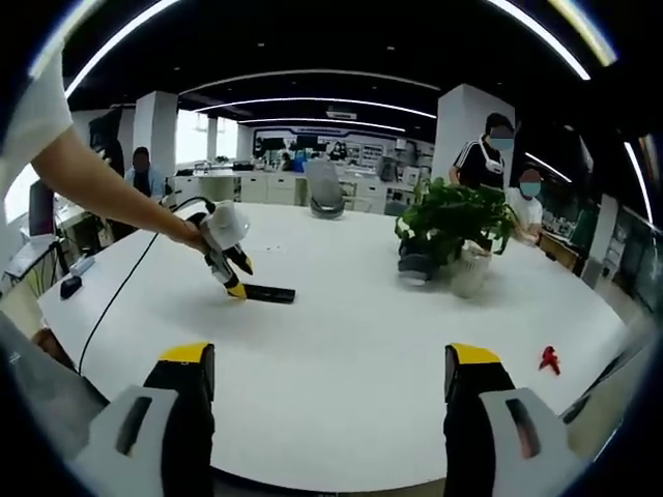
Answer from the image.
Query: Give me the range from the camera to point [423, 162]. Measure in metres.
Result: That's 5.033 metres.
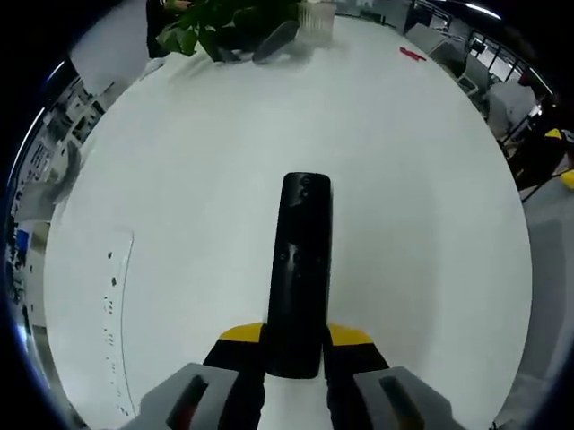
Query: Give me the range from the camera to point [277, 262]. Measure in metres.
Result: That's 0.120 metres.
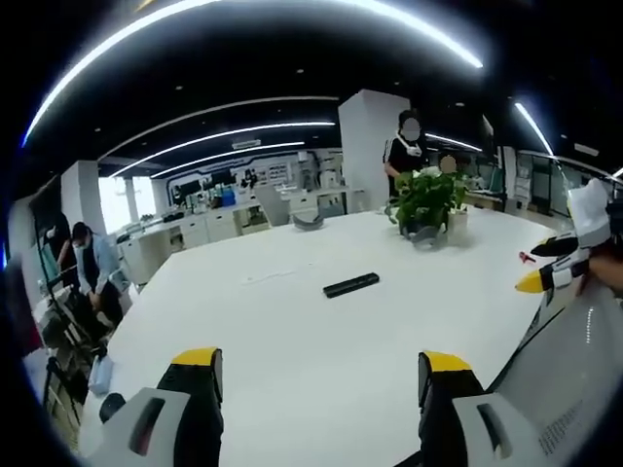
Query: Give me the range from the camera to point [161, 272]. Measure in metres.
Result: That's 0.728 metres.
